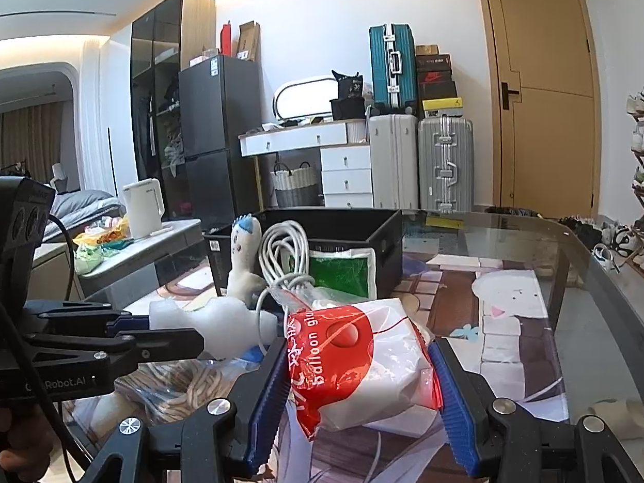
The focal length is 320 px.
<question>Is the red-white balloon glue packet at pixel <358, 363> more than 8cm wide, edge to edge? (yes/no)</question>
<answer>No</answer>
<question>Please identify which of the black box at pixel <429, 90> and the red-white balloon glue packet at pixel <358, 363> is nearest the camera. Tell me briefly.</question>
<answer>Should be the red-white balloon glue packet.</answer>
